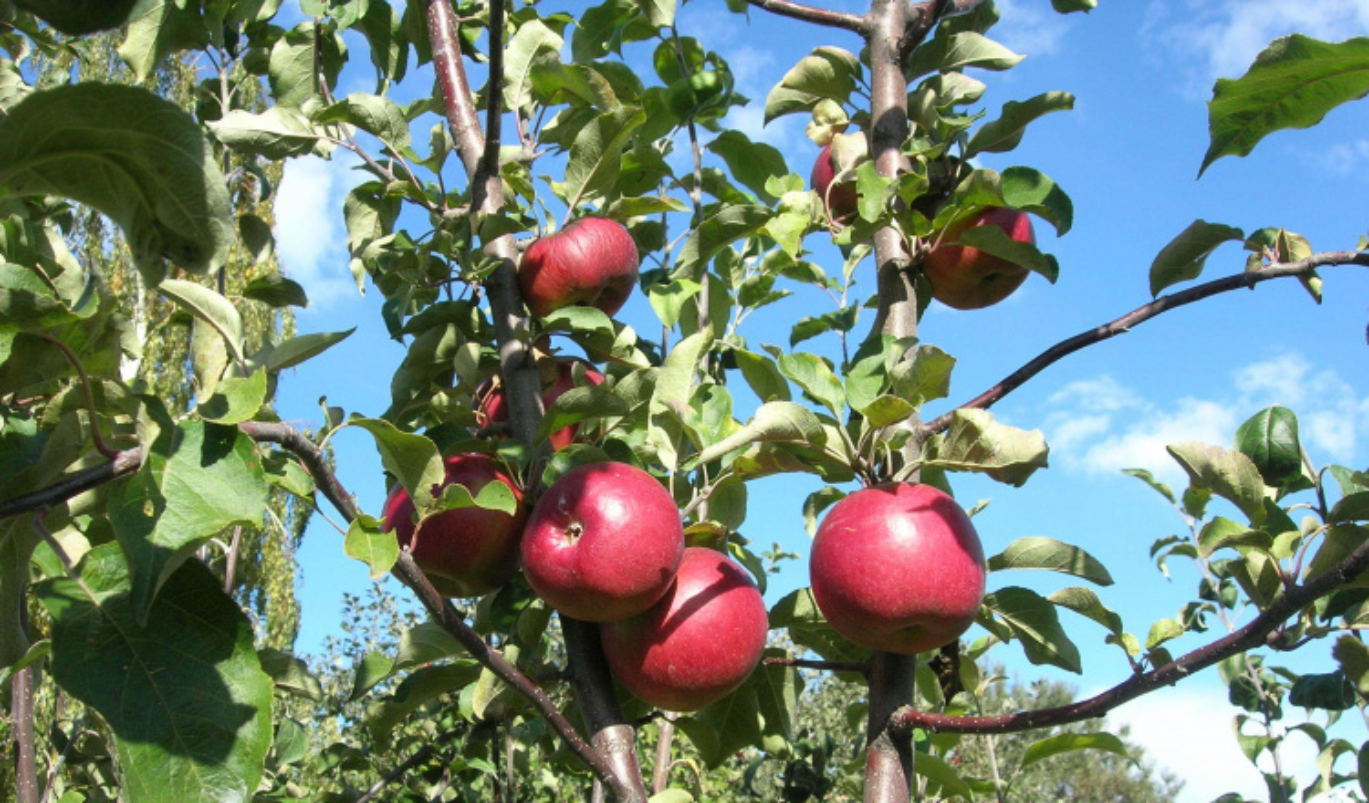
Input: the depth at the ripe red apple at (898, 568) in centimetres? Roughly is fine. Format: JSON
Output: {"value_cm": 68}
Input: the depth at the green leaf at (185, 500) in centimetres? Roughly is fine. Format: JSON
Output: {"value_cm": 54}
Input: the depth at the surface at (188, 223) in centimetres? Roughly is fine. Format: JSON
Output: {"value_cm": 49}
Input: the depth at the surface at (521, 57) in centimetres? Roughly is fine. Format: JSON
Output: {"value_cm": 89}
